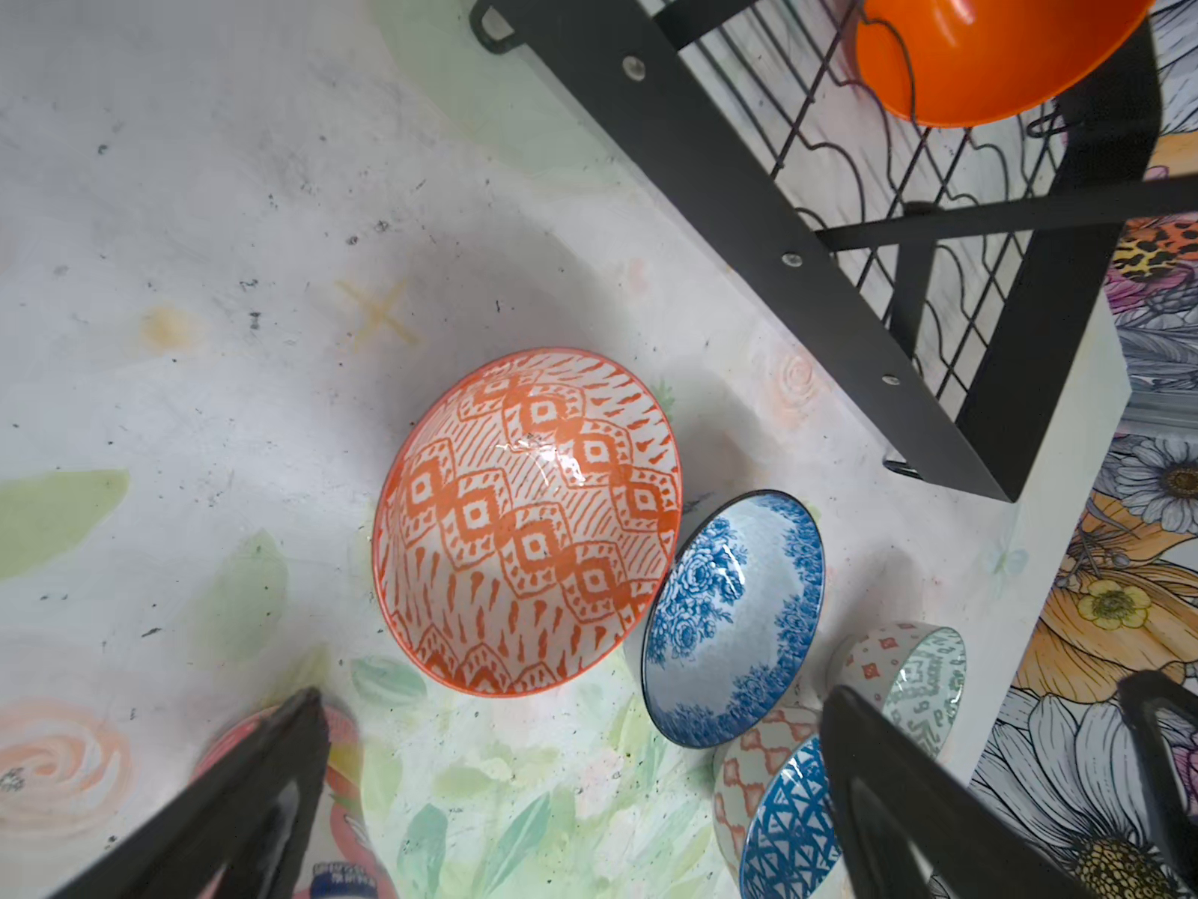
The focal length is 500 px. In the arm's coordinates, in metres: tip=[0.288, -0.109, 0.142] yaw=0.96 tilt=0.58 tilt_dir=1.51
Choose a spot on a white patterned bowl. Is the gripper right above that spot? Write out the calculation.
White patterned bowl: at (911, 647)
Going straight down, the gripper lands at: (422, 528)
Gap right in the image ≈ 0.305 m
Gap up in the image ≈ -0.122 m
Image right, in the arm's axes = (cos(yaw), sin(yaw)) = (cos(0.96), sin(0.96)) = (0.574, 0.819)
Image up, in the arm's axes = (-sin(yaw), cos(yaw)) = (-0.819, 0.574)
Move = gap right · image right + gap up · image up = 0.305 · (0.574, 0.819) + (-0.122) · (-0.819, 0.574) = (0.275, 0.180) m
New position = tip + move = (0.288, -0.109) + (0.275, 0.180) = (0.563, 0.071) m
Distance to move = √(0.275² + 0.180²) = 0.329 m
Lined up (within 0.02 m)? 0.329 ≥ 0.02, so no
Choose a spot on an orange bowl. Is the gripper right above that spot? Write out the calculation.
Orange bowl: at (996, 54)
Going straight down, the gripper lands at: (422, 528)
Gap right in the image ≈ 0.286 m
Gap up in the image ≈ 0.199 m
Image right, in the arm's axes = (cos(yaw), sin(yaw)) = (cos(0.96), sin(0.96)) = (0.574, 0.819)
Image up, in the arm's axes = (-sin(yaw), cos(yaw)) = (-0.819, 0.574)
Move = gap right · image right + gap up · image up = 0.286 · (0.574, 0.819) + 0.199 · (-0.819, 0.574) = (0.001, 0.348) m
New position = tip + move = (0.288, -0.109) + (0.001, 0.348) = (0.289, 0.239) m
Distance to move = √(0.001² + 0.348²) = 0.348 m
Lined up (within 0.02 m)? 0.348 ≥ 0.02, so no
